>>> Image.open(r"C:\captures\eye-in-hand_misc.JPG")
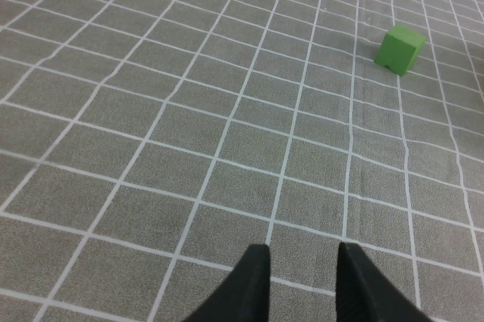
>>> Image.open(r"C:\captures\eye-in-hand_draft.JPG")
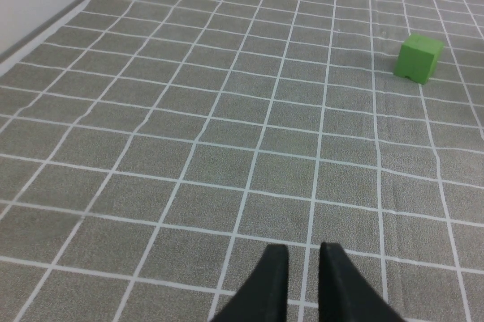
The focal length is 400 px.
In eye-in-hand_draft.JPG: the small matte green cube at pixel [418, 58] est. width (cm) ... 3.9
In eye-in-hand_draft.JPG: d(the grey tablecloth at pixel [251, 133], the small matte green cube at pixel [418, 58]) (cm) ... 19.6
